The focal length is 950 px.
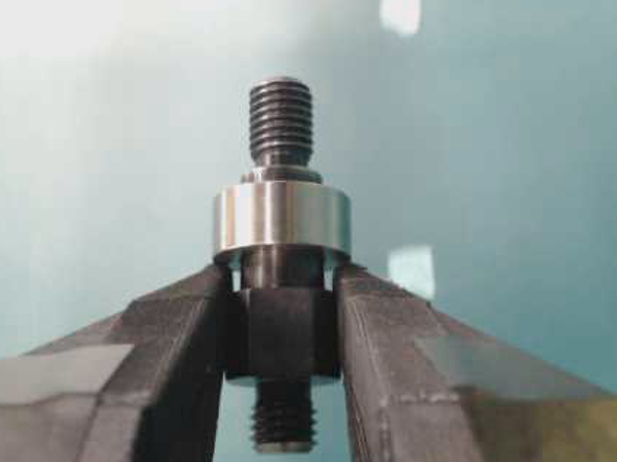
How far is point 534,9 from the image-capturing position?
0.292 m

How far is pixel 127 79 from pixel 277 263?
14.4cm

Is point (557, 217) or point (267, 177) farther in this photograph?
point (557, 217)

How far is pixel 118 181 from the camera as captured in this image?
267mm

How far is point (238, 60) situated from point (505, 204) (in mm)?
90

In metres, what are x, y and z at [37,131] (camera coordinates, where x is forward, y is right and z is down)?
(0.275, -0.078, -0.029)

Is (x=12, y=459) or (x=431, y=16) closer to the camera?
(x=12, y=459)

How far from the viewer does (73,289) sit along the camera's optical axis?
0.252 meters

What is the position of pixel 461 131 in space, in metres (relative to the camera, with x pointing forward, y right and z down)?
(0.274, 0.044, -0.028)

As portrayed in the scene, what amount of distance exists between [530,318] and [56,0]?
0.565 feet

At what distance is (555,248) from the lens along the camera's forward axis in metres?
0.258

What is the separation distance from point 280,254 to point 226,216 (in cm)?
1.2

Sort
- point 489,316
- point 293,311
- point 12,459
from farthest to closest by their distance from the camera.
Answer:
point 489,316, point 293,311, point 12,459

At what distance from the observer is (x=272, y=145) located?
0.533 ft

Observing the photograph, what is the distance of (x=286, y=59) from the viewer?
0.285 meters

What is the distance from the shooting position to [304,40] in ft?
0.944

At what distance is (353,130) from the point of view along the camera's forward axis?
27.4 centimetres

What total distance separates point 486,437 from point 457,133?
0.205m

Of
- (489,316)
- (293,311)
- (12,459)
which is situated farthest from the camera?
(489,316)

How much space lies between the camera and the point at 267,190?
0.520 ft

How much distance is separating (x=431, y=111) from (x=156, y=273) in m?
0.092

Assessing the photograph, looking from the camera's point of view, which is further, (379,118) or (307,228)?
(379,118)

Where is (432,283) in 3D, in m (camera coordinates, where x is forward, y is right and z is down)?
(0.253, 0.033, 0.014)
